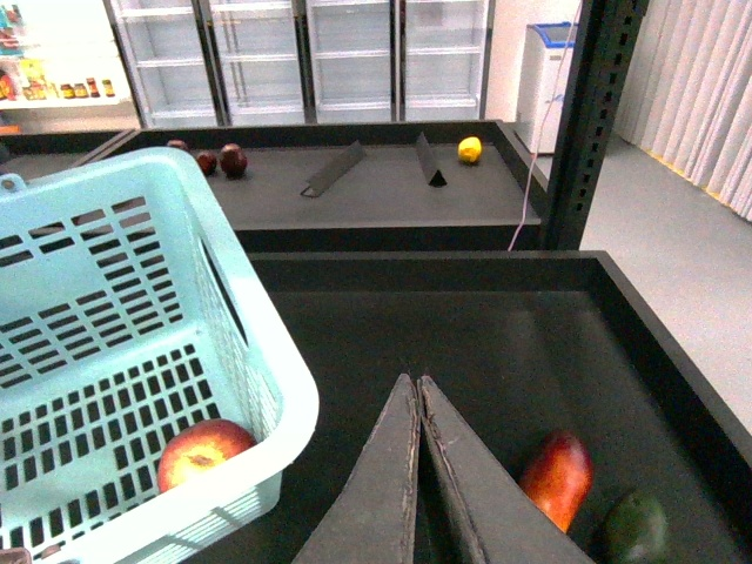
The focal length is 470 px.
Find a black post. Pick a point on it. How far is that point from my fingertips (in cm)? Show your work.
Where the fingertips would meet: at (412, 392), depth ≈ 10.0 cm
Black post: at (609, 22), depth ≈ 62.6 cm
Forward = object depth − fingertip depth = 62.6 − 10.0 = 52.6 cm
Right of the fingertips ≈ 30.7 cm
Down from the fingertips ≈ -38.1 cm
Total distance = √(forward² + right² + down²) = √(52.6² + 30.7² + (-38.1)²) = 71.8 cm
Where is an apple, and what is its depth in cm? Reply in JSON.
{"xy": [213, 441], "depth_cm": 34.3}
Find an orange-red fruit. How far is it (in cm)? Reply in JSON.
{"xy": [557, 481], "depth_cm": 46.3}
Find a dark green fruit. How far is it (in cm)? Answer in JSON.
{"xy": [636, 534], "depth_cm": 42.6}
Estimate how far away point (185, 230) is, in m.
0.406
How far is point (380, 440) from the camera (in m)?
0.077
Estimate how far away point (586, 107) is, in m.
0.695
